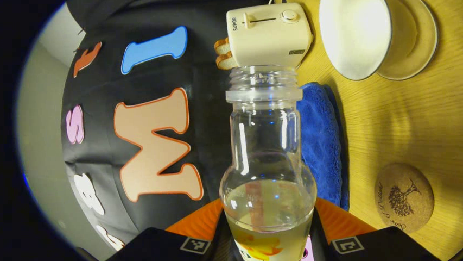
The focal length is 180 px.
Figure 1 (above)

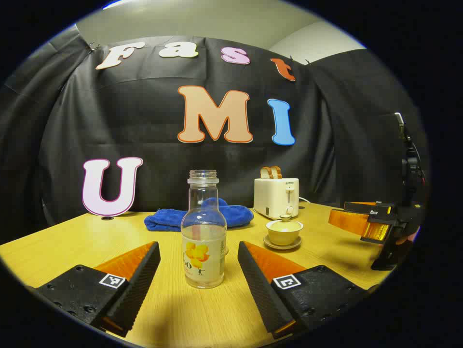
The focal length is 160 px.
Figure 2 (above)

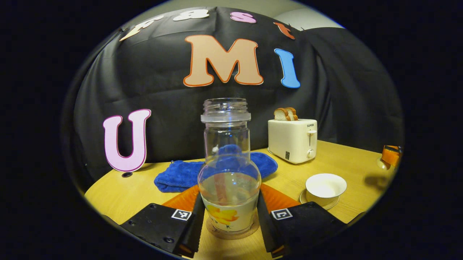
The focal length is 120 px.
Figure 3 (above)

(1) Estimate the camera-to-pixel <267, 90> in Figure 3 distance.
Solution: 48.4 centimetres
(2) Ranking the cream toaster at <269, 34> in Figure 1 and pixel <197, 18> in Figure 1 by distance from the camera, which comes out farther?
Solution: Pixel <197, 18> in Figure 1
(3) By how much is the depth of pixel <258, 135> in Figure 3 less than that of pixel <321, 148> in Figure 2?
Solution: 31.7 centimetres
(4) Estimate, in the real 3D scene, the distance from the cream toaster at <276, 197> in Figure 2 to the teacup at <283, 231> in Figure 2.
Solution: 24.0 centimetres
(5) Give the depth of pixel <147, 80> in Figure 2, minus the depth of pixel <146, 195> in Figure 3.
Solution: 35.1 centimetres
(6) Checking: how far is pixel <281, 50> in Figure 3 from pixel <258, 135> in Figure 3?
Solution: 59.0 centimetres
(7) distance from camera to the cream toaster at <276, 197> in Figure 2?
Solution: 50.3 centimetres
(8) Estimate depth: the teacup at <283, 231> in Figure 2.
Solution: 27.1 centimetres
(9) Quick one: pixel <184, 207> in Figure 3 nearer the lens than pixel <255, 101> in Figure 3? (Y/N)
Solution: Y
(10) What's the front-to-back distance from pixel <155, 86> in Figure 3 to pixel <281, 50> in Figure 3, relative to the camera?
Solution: 11.0 centimetres
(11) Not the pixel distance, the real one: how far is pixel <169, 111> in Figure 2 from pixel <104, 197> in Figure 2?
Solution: 52.1 centimetres
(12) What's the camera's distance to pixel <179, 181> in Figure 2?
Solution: 61.4 centimetres
